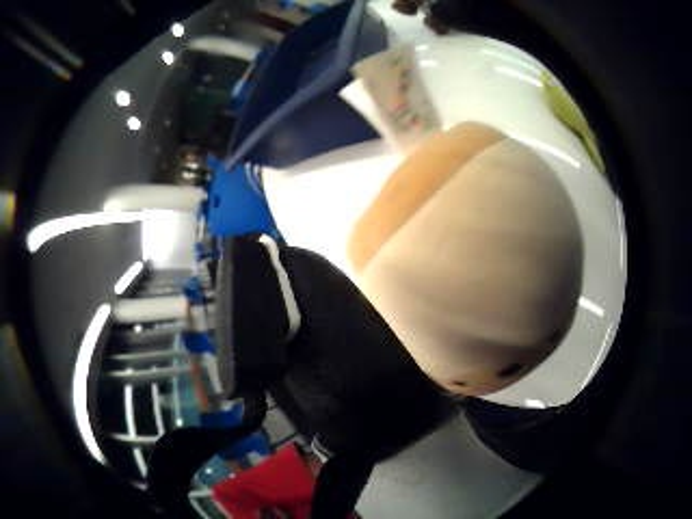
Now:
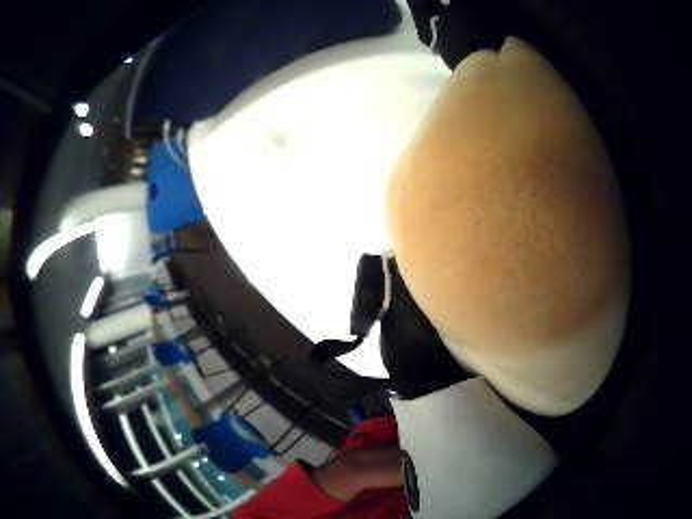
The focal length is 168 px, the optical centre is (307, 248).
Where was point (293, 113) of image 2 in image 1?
[332, 182]
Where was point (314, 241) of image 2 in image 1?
[337, 249]
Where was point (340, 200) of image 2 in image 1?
[351, 230]
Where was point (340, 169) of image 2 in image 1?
[352, 216]
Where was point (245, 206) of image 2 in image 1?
[303, 228]
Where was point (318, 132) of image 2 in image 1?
[344, 196]
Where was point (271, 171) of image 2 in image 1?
[319, 211]
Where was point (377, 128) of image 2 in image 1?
[369, 198]
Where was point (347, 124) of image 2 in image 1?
[356, 194]
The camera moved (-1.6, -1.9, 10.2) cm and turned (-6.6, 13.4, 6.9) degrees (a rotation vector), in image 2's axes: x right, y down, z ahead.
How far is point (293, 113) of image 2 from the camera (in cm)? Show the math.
In image 1: (332, 182)
Lens distortion: too large to triangulate
Depth ≈ 8.9 cm
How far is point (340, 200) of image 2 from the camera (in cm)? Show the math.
In image 1: (351, 230)
Lens distortion: small
Without the rotation = (351, 230) rotated by (6.6, -13.4, -6.9) degrees = (308, 208)
Parallax in x = 308 − 340 = -32 px
Pixels from centre = 308 − 307 = 1 px
Depth = (focal length × move right − pixels from centre × move ahead) ÷ parallax = (168 × (-1.6) − 1 × 10.2) ÷ (-32) = (-268.8 − 10.2) ÷ (-32) = -279 ÷ (-32) = 8.7 cm
